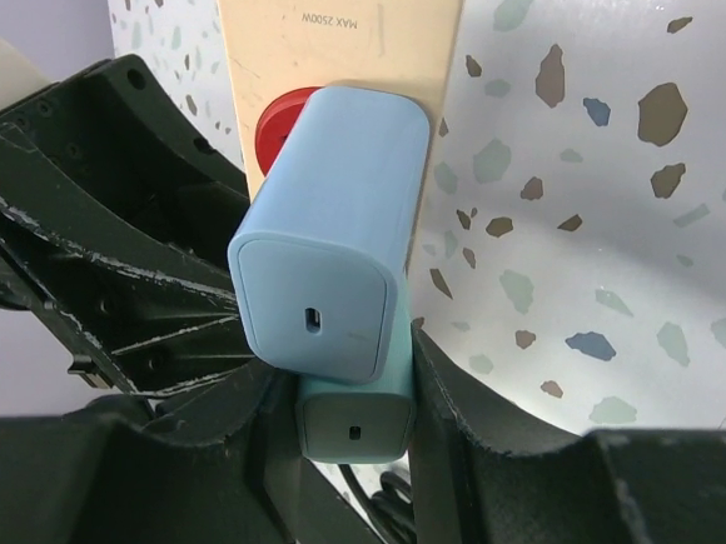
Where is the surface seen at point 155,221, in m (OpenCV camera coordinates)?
(-0.083, -0.020, 0.196)

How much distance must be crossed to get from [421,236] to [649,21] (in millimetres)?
130

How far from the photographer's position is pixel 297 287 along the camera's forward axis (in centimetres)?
8.3

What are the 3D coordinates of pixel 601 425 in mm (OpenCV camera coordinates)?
(98, 64, 201)

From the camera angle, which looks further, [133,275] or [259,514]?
[133,275]

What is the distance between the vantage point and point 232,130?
1.206 ft

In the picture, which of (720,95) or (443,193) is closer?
(720,95)

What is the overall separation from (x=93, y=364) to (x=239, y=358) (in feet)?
0.177

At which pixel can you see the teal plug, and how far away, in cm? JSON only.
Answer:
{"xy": [353, 434], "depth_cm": 11.9}

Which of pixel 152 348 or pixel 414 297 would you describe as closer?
pixel 152 348

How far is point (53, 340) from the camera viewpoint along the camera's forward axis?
2.165 ft

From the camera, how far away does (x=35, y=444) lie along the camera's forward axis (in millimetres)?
33

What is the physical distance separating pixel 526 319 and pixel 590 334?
0.093 feet

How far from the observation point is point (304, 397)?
0.356ft

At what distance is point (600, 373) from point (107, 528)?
19.5 centimetres

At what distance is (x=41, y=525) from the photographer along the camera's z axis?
0.032 meters

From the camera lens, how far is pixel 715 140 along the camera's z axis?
0.147 metres

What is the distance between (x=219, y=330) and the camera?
0.548 ft
